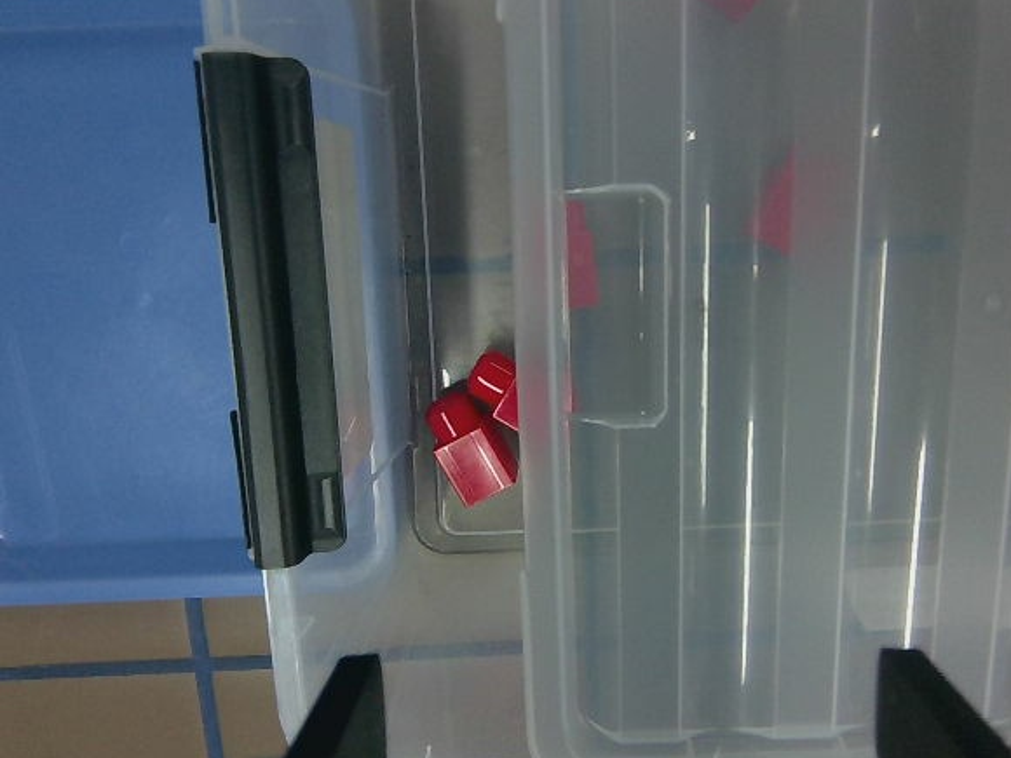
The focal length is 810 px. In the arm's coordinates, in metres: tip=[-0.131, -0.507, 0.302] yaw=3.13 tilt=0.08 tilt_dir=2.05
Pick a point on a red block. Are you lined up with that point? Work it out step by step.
Red block: pixel (478, 462)
Spot straight below the gripper: (567, 382)
Gap right in the picture ~ -0.050 m
Gap up in the picture ~ -0.036 m
Picture right, in the arm's axes = (cos(yaw), sin(yaw)) = (cos(3.13), sin(3.13)) = (-1.000, 0.012)
Picture up, in the arm's axes = (-sin(yaw), cos(yaw)) = (-0.012, -1.000)
Move = gap right * picture right + gap up * picture up = -0.050 * (-1.000, 0.012) + (-0.036) * (-0.012, -1.000) = (0.050, 0.035) m
Goal = tip + move = (-0.131, -0.507) + (0.050, 0.035) = (-0.081, -0.472) m
Length of the move = sqrt(0.050**2 + 0.035**2) = 0.061 m
Lined up (within 0.02 m)? 0.061 >= 0.02, so no
